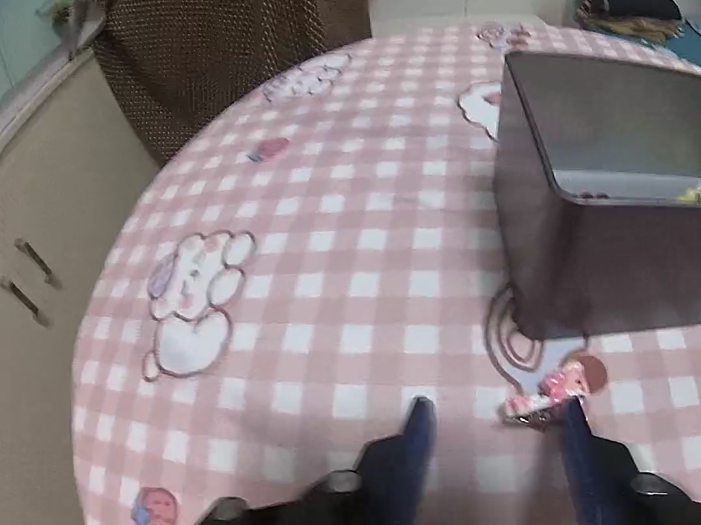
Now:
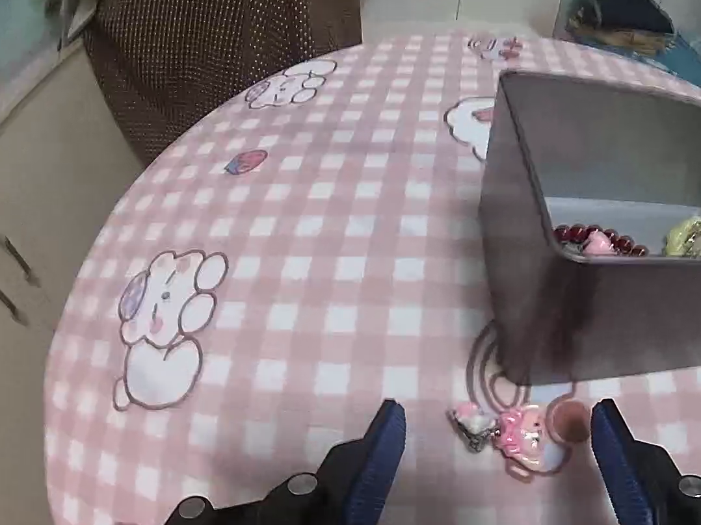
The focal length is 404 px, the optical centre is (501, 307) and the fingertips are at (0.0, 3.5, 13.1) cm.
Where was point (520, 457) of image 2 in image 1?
[535, 407]
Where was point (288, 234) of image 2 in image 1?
[312, 212]
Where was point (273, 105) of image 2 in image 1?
[291, 97]
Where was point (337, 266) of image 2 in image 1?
[360, 238]
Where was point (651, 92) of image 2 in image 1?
[650, 64]
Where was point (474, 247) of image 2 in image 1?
[489, 216]
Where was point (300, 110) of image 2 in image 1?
[317, 101]
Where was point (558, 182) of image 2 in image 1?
[567, 155]
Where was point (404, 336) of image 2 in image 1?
[424, 298]
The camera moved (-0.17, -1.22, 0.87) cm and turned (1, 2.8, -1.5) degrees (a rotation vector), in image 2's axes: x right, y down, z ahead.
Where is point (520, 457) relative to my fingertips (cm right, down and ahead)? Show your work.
Same point in image 1: (535, 407)
Lens distortion: too large to triangulate
Depth by eye ≈ 12.6 cm
Right of the camera ≈ 0.6 cm
Down from the camera ≈ 4.9 cm
Offset = (right, down, depth) - fingertips = (0.6, 4.9, 12.6) - (0.0, 3.5, 13.1) = (0.6, 1.4, -0.5) cm
Between the fingers? maybe
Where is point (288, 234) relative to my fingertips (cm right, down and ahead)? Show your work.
Same point in image 1: (312, 212)
Lens distortion: too large to triangulate
Depth by eye ≈ 16.3 cm
Right of the camera ≈ -9.7 cm
Down from the camera ≈ -3.4 cm
Offset = (right, down, depth) - fingertips = (-9.7, -3.4, 16.3) - (0.0, 3.5, 13.1) = (-9.7, -6.9, 3.2) cm
Between the fingers? no
